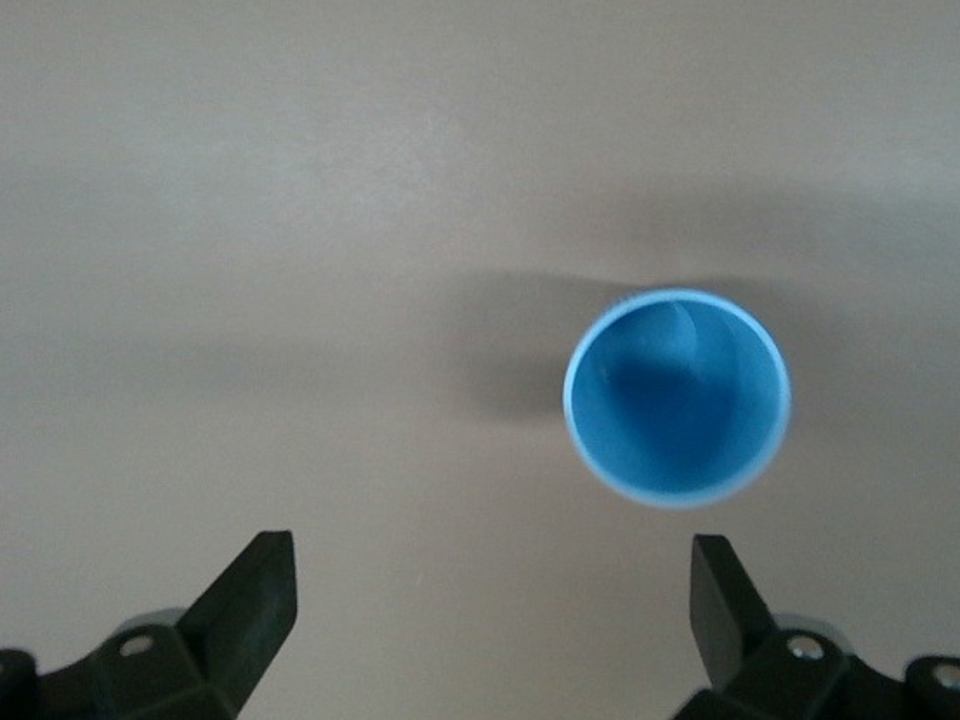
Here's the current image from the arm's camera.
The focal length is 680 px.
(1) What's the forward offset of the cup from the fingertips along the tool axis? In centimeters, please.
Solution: Roughly 18.8 cm
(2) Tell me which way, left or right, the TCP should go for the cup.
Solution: Right
